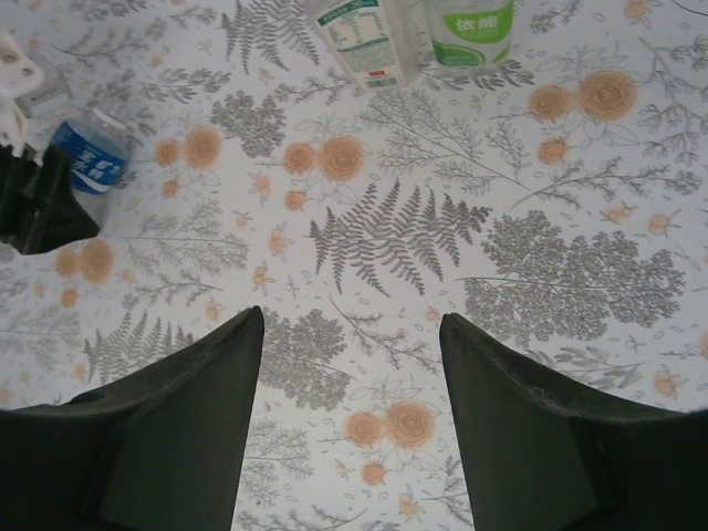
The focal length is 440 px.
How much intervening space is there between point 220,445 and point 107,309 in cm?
42.7

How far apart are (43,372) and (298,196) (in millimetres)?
359

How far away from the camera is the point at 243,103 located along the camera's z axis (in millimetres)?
419

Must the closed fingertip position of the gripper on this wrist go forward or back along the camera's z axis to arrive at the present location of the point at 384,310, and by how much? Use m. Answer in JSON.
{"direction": "forward", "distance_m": 0.226}

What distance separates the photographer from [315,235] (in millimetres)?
395

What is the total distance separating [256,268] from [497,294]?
0.715 feet

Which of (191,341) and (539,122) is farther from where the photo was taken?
(191,341)

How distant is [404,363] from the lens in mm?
369

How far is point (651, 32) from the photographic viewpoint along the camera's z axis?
0.32 m

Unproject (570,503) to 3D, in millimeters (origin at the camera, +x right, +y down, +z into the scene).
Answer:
(32, 36, 64)

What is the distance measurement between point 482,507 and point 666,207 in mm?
311

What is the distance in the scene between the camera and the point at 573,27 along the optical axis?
33.8 centimetres

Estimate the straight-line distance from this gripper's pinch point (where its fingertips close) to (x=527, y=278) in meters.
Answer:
0.24

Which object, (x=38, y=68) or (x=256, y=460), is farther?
(x=256, y=460)

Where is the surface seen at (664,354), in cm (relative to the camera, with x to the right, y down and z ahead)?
(22.6, 6.6, 31.5)

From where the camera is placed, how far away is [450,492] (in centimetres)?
35.6

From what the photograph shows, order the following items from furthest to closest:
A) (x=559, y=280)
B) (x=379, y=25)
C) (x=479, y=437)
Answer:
(x=559, y=280) → (x=379, y=25) → (x=479, y=437)

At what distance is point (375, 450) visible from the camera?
0.37m

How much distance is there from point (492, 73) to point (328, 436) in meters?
0.34

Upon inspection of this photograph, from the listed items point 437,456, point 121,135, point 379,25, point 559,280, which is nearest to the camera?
point 379,25

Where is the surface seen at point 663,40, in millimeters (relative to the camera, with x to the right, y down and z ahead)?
(229, -166, 321)

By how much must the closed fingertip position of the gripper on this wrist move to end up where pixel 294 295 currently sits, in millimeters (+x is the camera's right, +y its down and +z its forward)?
(-54, 10, 250)

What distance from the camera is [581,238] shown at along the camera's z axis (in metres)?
0.33

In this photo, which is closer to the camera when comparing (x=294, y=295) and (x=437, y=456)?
(x=437, y=456)

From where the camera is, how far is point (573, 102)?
337 millimetres

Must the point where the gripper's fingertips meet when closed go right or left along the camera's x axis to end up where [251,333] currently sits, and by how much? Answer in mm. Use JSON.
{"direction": "left", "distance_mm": 30}

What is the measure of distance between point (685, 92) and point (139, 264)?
501mm
